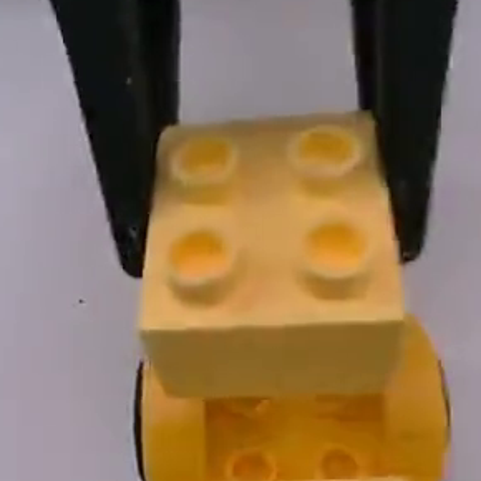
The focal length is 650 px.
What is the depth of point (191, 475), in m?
0.117
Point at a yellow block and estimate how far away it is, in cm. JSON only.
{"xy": [271, 292], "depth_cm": 8.2}
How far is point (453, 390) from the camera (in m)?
0.156
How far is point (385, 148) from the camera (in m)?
0.088
